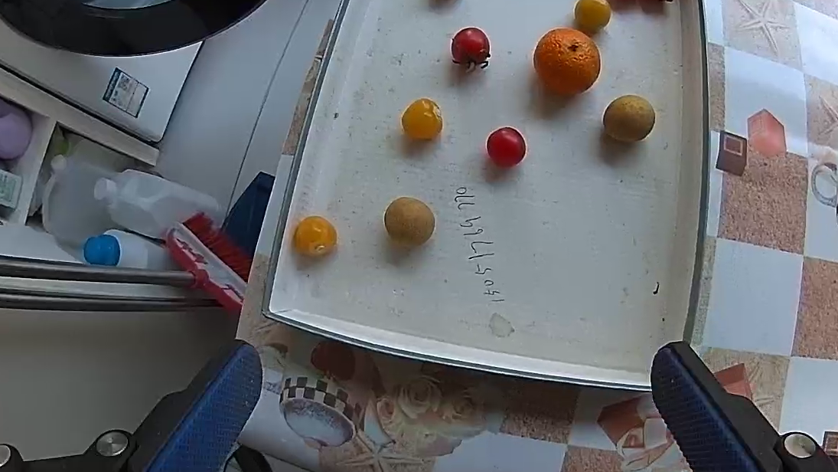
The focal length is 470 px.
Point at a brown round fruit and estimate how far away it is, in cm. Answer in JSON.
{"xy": [409, 221], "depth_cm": 23.3}
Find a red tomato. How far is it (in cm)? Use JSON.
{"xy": [507, 149], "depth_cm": 24.0}
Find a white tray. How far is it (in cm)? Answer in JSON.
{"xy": [592, 224], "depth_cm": 24.5}
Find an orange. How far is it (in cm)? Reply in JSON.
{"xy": [566, 55], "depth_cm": 23.2}
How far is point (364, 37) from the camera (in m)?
0.28
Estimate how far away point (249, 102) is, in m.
0.90
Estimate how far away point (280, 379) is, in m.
0.24
